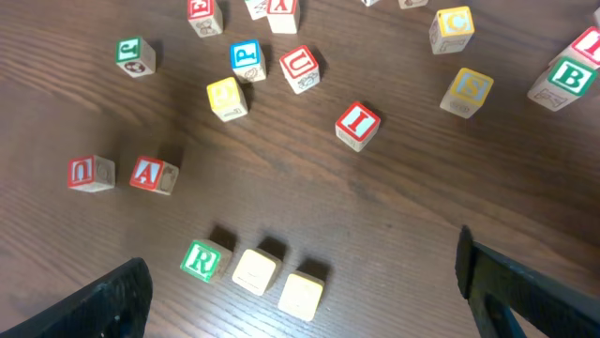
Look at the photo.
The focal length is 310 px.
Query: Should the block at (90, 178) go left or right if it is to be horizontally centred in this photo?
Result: right
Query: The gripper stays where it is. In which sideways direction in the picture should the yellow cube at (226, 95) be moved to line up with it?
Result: right
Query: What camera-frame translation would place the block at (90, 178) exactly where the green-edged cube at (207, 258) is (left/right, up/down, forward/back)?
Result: 5.1 inches right; 2.7 inches down; 1.4 inches back
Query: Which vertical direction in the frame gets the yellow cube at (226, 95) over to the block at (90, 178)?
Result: down
